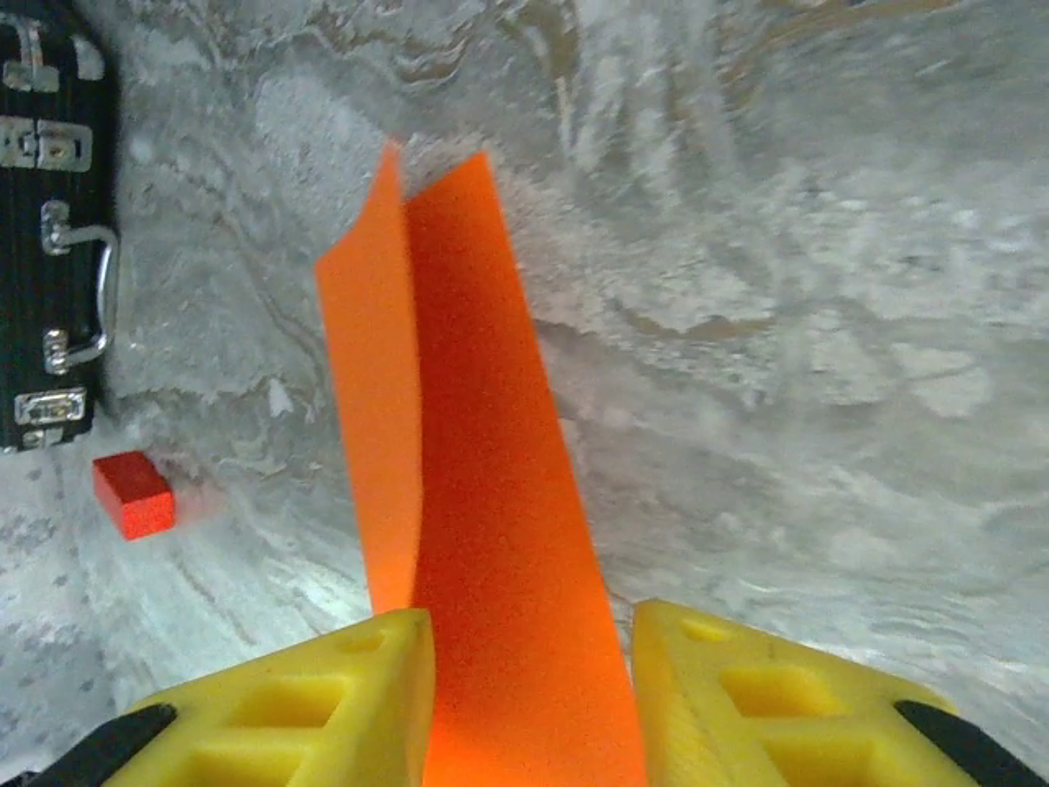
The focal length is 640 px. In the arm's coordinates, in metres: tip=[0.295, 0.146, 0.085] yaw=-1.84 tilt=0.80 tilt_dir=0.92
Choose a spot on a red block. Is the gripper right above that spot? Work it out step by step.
Red block: pixel (133, 492)
Going straight down, the gripper lands at: (750, 507)
Gap right in the picture ≈ -0.390 m
Gap up in the picture ≈ -0.075 m, after correcting for the viewing angle (in raw pixels, the point is above the landing spot)
Picture right, in the arm's axes = (cos(yaw), sin(yaw)) = (cos(-1.84), sin(-1.84)) = (-0.266, -0.964)
Picture up, in the arm's axes = (-sin(yaw), cos(yaw)) = (0.964, -0.266)
Move = gap right × picture right + gap up × picture up = -0.390 × (-0.266, -0.964) + (-0.075) × (0.964, -0.266) = (0.031, 0.396) m
New position = tip + move = (0.295, 0.146) + (0.031, 0.396) = (0.326, 0.542) m
Length of the move = √(0.031² + 0.396²) = 0.397 m
Lined up (within 0.02 m)? 0.397 ≥ 0.02, so no
